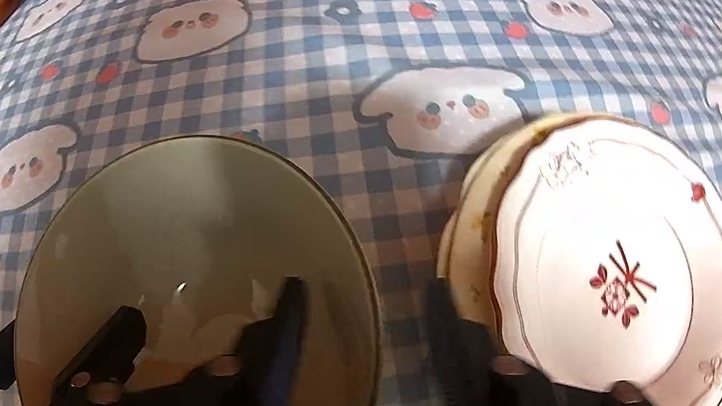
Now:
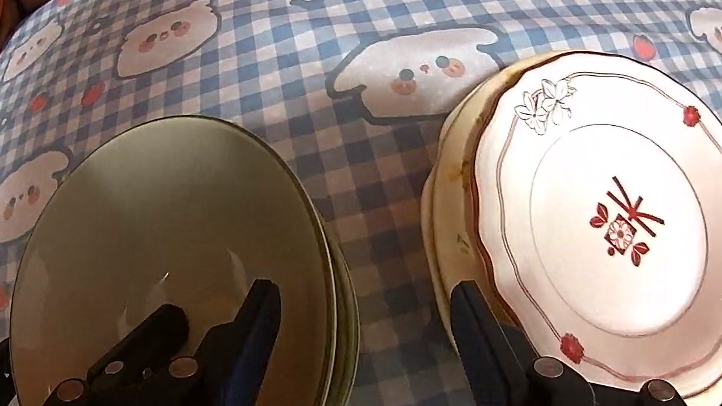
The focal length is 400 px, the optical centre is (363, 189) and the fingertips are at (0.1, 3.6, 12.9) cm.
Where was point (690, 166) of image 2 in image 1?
[688, 238]
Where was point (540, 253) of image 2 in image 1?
[542, 307]
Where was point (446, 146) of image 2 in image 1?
[470, 194]
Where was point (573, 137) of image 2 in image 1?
[587, 199]
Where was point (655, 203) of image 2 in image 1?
[650, 270]
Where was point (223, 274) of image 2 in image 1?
[243, 292]
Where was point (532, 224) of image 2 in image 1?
[538, 279]
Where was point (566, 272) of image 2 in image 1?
[563, 327]
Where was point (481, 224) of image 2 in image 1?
[496, 278]
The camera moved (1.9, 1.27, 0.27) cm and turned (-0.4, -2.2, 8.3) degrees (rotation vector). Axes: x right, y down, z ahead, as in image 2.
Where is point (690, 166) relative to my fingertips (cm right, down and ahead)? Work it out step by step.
Match in image 1: (688, 238)
Lens distortion: too large to triangulate
Depth by eye ≈ 16.9 cm
Right of the camera ≈ 18.4 cm
Down from the camera ≈ -1.3 cm
Offset = (right, down, depth) - fingertips = (18.4, -1.3, 16.9) - (0.1, 3.6, 12.9) = (18.3, -4.9, 4.0) cm
Between the fingers? no
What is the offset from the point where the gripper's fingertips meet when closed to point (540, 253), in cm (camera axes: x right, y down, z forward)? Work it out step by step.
Match in image 1: (542, 307)
Lens distortion: too large to triangulate
Depth by eye ≈ 16.1 cm
Right of the camera ≈ 7.7 cm
Down from the camera ≈ 2.8 cm
Offset = (right, down, depth) - fingertips = (7.7, 2.8, 16.1) - (0.1, 3.6, 12.9) = (7.6, -0.8, 3.2) cm
Between the fingers? no
